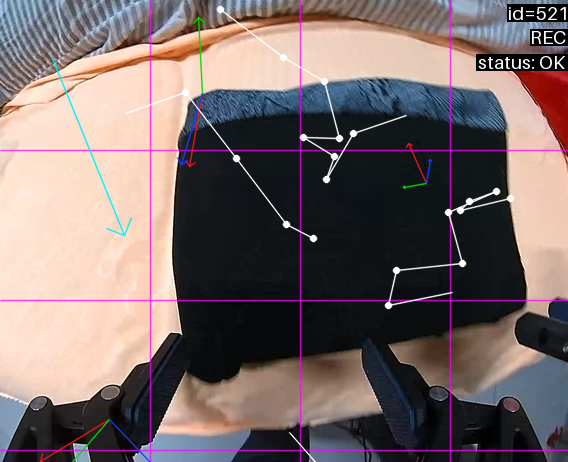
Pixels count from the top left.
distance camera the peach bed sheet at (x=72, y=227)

232mm

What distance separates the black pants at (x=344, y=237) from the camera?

164mm

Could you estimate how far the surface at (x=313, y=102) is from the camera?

173mm

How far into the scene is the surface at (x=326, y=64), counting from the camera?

301mm

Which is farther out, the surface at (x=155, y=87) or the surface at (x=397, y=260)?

The surface at (x=155, y=87)

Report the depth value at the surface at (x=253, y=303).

160mm

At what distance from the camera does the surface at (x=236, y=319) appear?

159mm

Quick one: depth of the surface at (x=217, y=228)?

168mm

